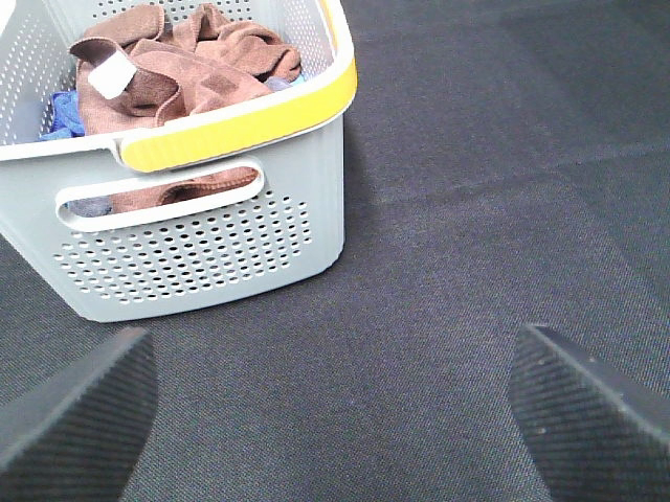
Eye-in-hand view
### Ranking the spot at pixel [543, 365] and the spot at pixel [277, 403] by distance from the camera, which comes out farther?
I think the spot at pixel [277, 403].

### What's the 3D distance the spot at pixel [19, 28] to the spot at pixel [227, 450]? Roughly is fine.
Best guess: 40 cm.

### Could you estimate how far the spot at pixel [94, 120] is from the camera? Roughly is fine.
Close to 43 cm.

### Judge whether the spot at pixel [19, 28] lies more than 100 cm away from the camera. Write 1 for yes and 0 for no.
0

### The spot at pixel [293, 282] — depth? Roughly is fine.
It's about 44 cm away.

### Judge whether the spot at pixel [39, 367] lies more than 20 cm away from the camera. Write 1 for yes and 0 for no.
1

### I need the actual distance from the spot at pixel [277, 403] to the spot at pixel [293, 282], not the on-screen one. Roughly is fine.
I'd say 10 cm.

